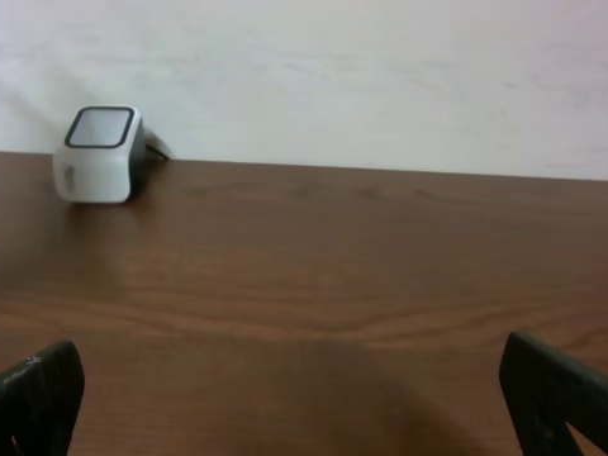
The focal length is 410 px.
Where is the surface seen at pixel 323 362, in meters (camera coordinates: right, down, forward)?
(0.014, 0.098, 0.300)

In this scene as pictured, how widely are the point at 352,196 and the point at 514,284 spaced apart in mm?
212

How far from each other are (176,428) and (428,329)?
0.20 m

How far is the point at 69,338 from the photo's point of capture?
302mm

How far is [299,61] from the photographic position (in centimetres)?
53.6

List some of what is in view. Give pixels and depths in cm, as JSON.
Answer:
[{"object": "scanner", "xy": [100, 155], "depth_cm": 45.4}]

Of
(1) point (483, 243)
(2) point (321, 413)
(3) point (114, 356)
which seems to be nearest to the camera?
(2) point (321, 413)

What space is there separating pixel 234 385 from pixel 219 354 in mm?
31

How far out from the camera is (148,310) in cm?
33.4

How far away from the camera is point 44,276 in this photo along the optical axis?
361 mm

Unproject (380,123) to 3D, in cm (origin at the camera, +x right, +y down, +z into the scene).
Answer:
(10.6, -14.6, 57.8)

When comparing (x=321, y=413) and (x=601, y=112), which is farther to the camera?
(x=601, y=112)

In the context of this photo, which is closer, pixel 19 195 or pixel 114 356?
pixel 114 356

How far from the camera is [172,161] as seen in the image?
598 millimetres

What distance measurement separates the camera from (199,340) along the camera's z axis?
311 millimetres

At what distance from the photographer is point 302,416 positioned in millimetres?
263

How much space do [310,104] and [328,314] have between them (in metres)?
0.33

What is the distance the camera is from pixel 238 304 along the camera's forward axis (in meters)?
0.35
